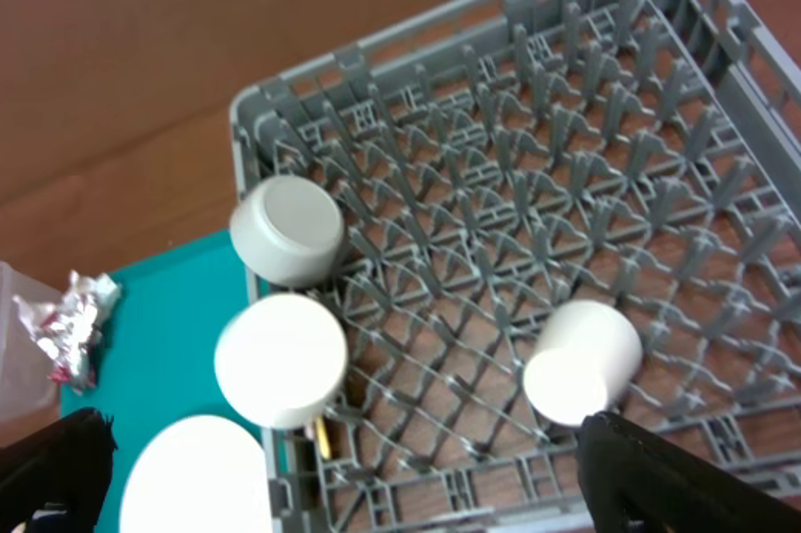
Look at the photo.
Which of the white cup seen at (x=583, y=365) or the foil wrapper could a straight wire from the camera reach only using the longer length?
the foil wrapper
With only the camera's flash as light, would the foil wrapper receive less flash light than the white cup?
yes
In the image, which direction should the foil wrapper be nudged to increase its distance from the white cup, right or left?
left
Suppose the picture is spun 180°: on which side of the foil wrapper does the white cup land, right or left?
left
